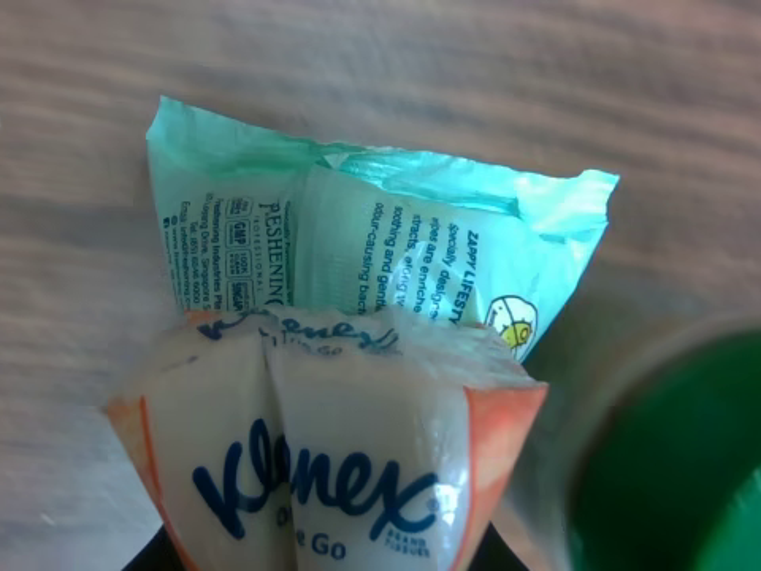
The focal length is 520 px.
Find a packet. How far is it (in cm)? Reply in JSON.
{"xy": [313, 224], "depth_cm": 9.1}
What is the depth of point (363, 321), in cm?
7.6
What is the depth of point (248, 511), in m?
0.061
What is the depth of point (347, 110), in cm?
12.9
